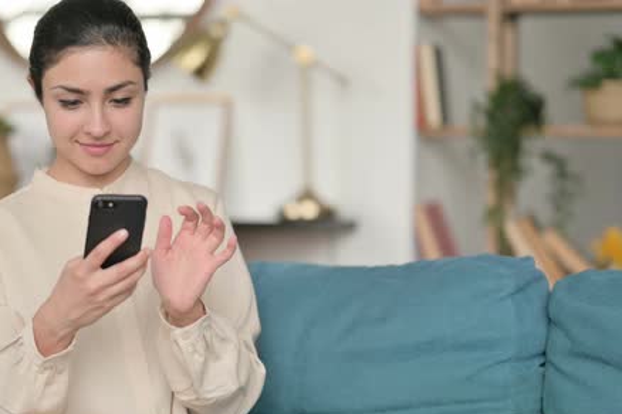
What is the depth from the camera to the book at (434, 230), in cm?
494.9
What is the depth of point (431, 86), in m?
4.965
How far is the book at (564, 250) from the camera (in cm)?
446.7
